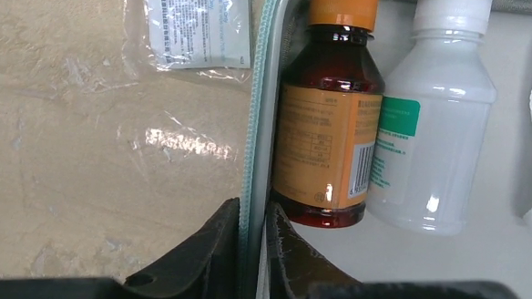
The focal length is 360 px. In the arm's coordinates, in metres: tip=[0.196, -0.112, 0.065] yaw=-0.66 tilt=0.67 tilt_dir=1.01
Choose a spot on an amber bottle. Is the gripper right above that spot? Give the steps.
Amber bottle: at (332, 87)
Where the gripper would land: (252, 208)
Offset right in the picture ~ 0.031 m
Offset up in the picture ~ 0.050 m
Picture right, in the arm's axes = (cos(yaw), sin(yaw)) = (cos(-0.66), sin(-0.66)) = (0.790, -0.613)
Picture up, in the arm's axes = (-sin(yaw), cos(yaw)) = (0.613, 0.790)
Move = offset right * picture right + offset up * picture up = 0.031 * (0.790, -0.613) + 0.050 * (0.613, 0.790) = (0.055, 0.020) m
Goal = tip + move = (0.196, -0.112) + (0.055, 0.020) = (0.251, -0.092) m
Distance to move = sqrt(0.055**2 + 0.020**2) = 0.059 m
Lined up (within 0.02 m)? 0.059 >= 0.02, so no
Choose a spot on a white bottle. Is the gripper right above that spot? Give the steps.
White bottle: at (441, 92)
Where the gripper would land: (252, 208)
Offset right in the picture ~ 0.074 m
Offset up in the picture ~ 0.048 m
Picture right, in the arm's axes = (cos(yaw), sin(yaw)) = (cos(-0.66), sin(-0.66)) = (0.790, -0.613)
Picture up, in the arm's axes = (-sin(yaw), cos(yaw)) = (0.613, 0.790)
Move = offset right * picture right + offset up * picture up = 0.074 * (0.790, -0.613) + 0.048 * (0.613, 0.790) = (0.088, -0.007) m
Goal = tip + move = (0.196, -0.112) + (0.088, -0.007) = (0.284, -0.119) m
Distance to move = sqrt(0.088**2 + (-0.007)**2) = 0.088 m
Lined up (within 0.02 m)? 0.088 >= 0.02, so no
